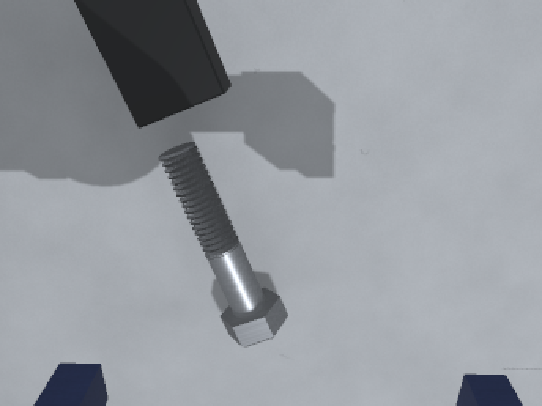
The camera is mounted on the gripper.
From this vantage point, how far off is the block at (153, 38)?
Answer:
153mm
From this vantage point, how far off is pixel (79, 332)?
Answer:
225mm
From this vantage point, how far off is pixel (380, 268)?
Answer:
214mm
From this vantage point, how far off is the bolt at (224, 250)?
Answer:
190mm
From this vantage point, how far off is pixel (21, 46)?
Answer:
182mm
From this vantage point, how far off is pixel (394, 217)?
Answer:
206mm
